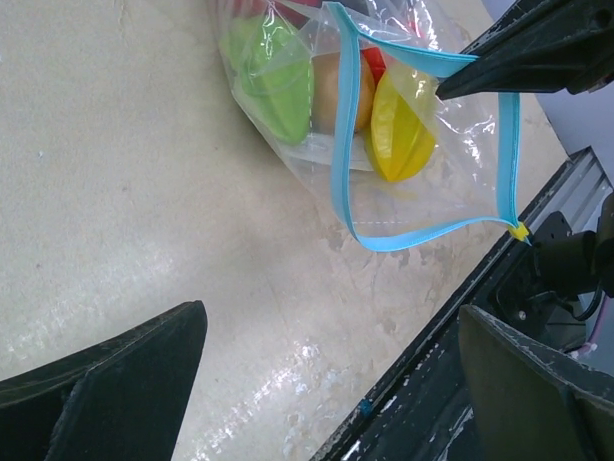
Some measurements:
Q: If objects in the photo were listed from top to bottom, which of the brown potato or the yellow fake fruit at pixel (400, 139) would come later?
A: The yellow fake fruit
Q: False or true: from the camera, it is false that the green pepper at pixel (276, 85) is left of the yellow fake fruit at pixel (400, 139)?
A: False
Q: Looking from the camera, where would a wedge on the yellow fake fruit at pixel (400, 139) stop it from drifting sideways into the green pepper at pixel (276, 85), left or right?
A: Left
